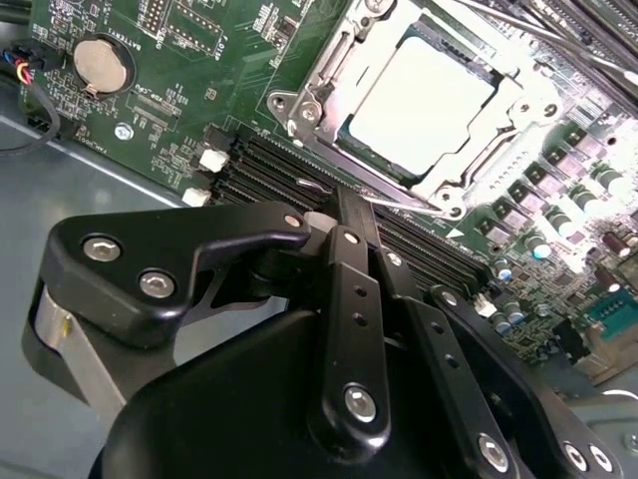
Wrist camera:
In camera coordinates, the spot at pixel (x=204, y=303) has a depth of 9.7 cm.
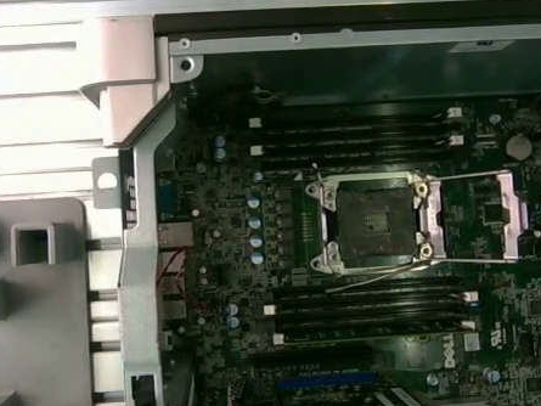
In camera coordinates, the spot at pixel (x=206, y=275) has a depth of 35.4 cm.
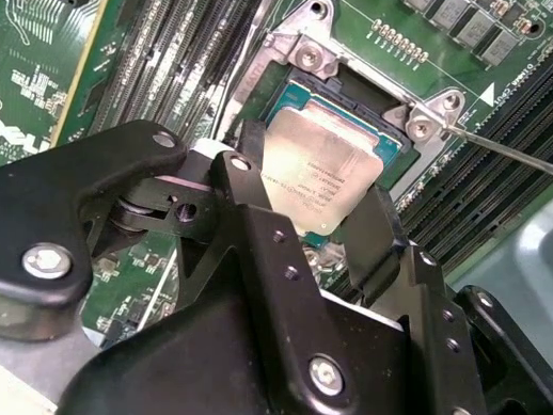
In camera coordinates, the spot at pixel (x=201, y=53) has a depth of 13.9 cm.
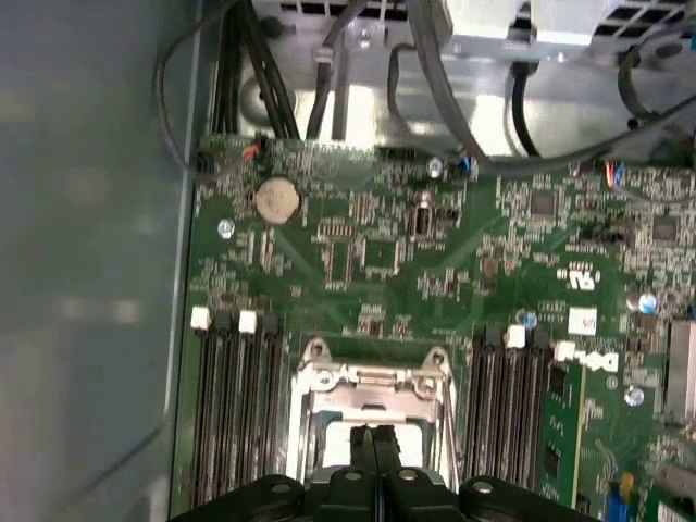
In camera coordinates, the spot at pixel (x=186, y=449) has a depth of 19.8 cm.
